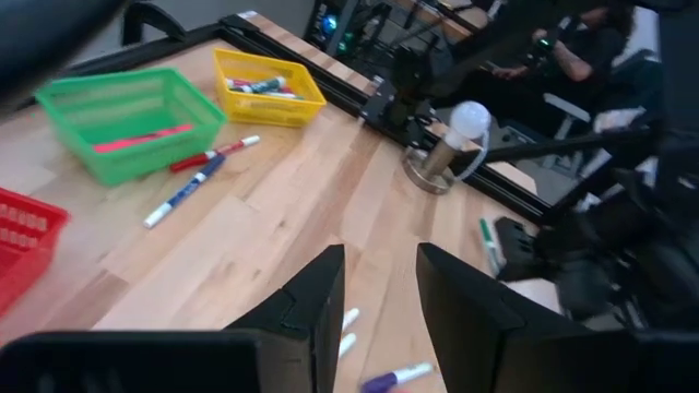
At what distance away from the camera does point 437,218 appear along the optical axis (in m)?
0.561

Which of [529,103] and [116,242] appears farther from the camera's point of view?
[529,103]

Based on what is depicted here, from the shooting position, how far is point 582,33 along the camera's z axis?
1870 mm

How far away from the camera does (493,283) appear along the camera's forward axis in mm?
78

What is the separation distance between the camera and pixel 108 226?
33.1 cm

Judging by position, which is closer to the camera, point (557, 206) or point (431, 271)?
point (431, 271)

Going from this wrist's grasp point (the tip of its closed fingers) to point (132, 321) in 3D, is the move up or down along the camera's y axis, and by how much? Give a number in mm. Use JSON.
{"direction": "down", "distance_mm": 81}

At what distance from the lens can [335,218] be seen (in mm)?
467

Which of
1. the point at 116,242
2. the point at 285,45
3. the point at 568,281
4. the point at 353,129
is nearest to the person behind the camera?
the point at 116,242

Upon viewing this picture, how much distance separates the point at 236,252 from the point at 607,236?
40.6 centimetres

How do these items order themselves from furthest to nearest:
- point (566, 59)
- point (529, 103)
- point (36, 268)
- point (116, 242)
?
point (529, 103), point (566, 59), point (116, 242), point (36, 268)

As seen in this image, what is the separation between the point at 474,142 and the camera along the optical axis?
2.146 ft

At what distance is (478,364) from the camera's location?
2.69 inches

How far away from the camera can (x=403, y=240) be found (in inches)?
19.39

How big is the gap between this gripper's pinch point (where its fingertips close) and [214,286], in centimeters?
27.4

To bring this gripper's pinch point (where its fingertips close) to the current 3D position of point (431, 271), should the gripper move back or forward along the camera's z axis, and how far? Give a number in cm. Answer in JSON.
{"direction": "back", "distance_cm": 1.9}

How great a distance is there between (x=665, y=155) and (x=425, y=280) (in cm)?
38.5

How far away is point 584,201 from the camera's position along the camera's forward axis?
24.47 inches

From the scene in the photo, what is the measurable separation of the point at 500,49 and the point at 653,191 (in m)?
0.278

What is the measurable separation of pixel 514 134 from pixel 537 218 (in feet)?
5.407

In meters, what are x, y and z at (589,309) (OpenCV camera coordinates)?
(0.269, 0.124, 0.397)

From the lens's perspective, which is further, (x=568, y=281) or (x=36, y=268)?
(x=568, y=281)

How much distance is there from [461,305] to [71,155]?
43.3 cm

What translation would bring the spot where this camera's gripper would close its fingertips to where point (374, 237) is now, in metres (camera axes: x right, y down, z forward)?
(0.020, 0.031, 0.364)

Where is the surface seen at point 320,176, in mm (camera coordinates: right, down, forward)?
(-45, -34, 512)

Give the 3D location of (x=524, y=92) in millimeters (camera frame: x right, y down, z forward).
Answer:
(981, -610, 1991)

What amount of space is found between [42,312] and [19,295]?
0.022 metres
